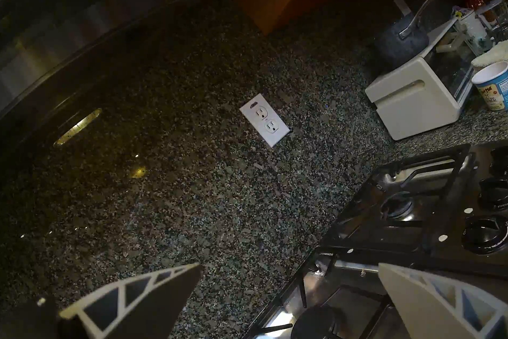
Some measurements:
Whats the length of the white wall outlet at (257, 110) 4.4 inches.
